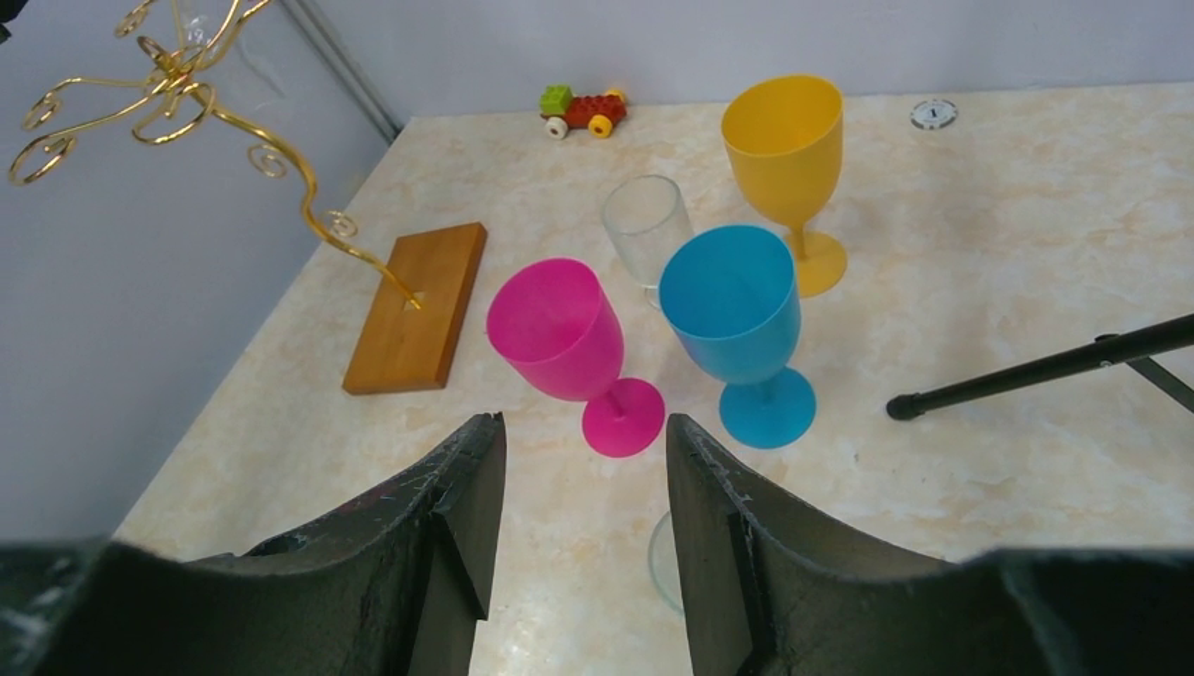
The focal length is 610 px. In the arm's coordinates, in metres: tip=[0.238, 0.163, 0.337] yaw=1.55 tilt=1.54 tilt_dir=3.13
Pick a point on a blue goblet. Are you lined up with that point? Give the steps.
Blue goblet: pixel (727, 285)
Where the gripper would land, going straight down: (763, 666)
Offset right in the picture ≈ 0.030 m, after correcting for the viewing angle (in raw pixels, the point is left of the landing spot)
Offset up in the picture ≈ 0.204 m
Picture right, in the arm's axes = (cos(yaw), sin(yaw)) = (cos(1.55), sin(1.55)) = (0.021, 1.000)
Picture up, in the arm's axes = (-sin(yaw), cos(yaw)) = (-1.000, 0.021)
Move = offset right × picture right + offset up × picture up = 0.030 × (0.021, 1.000) + 0.204 × (-1.000, 0.021) = (-0.203, 0.034) m
Goal = tip + move = (0.238, 0.163) + (-0.203, 0.034) = (0.035, 0.197) m
Length of the move = √((-0.203)² + 0.034²) = 0.206 m
Lined up (within 0.02 m)? 0.206 ≥ 0.02, so no
